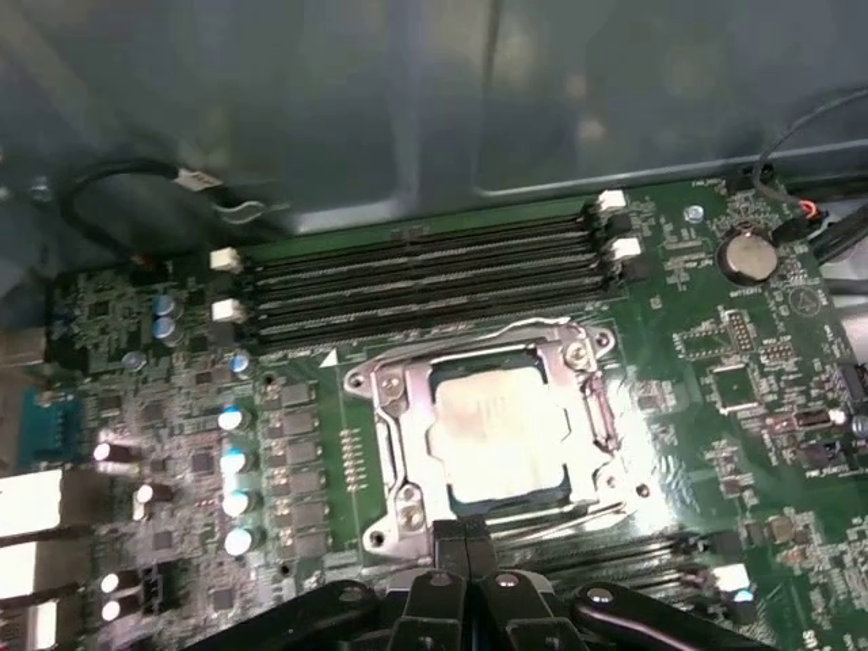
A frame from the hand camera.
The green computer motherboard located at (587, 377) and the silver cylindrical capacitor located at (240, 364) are 12.5 centimeters apart.
